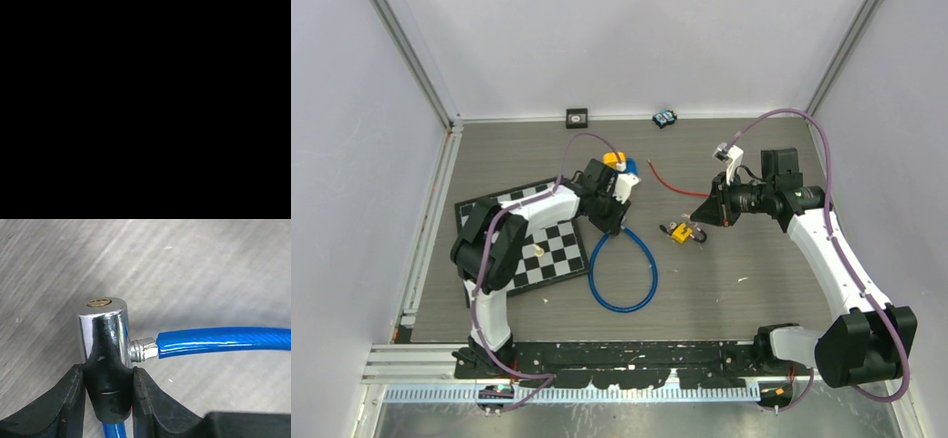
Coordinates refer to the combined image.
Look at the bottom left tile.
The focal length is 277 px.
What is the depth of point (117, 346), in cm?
12.3
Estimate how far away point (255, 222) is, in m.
0.147
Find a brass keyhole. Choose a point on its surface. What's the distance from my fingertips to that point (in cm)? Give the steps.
Where the fingertips would meet: pixel (106, 371), depth: about 14.9 cm
Brass keyhole: pixel (98, 301), depth: about 13.0 cm
Ahead = object depth - fingertip depth = 13.0 - 14.9 = -1.9 cm
Right of the fingertips: about -0.3 cm
Down from the fingertips: about -3.5 cm
Total distance = sqrt(ahead^2 + right^2 + down^2) = sqrt((-1.9)^2 + (-0.3)^2 + (-3.5)^2) = 4.0 cm
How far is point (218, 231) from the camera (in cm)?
14.6
